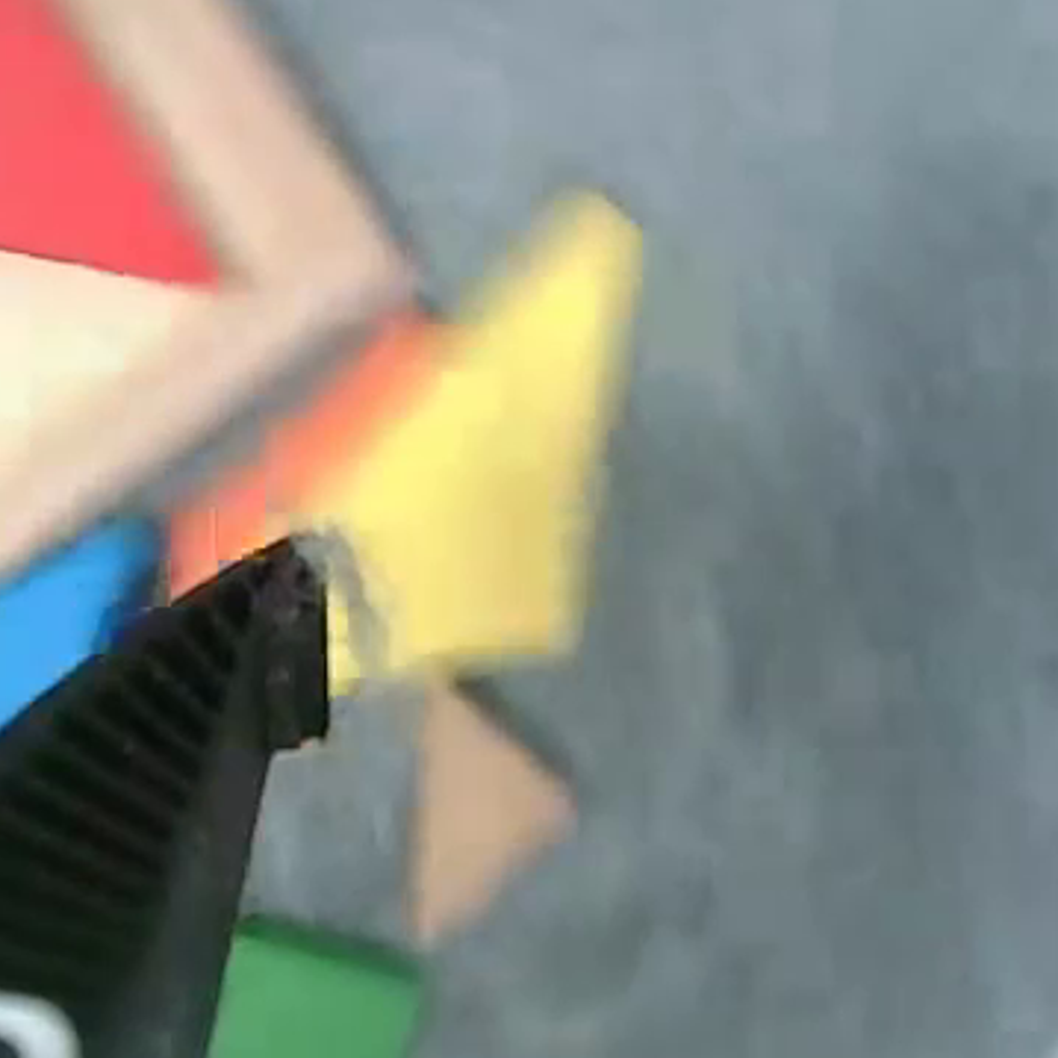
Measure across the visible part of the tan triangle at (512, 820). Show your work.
Real span: about 2.6 cm
Edge pixels: (417, 814), (570, 824)
Span in the image = sqrt((570 - 417)^2 + (824 - 814)^2) = 153 px
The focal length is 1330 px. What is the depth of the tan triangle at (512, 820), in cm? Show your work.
Depth = focal length * real span / span in the image = 1330 * 2.6 / 153 = 22.6 cm
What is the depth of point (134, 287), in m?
0.186
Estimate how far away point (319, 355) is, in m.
0.191
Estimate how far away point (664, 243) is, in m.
0.205
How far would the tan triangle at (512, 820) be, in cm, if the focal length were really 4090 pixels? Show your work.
Depth = focal length * real span / span in the image = 4090 * 2.6 / 153 = 69.5 cm
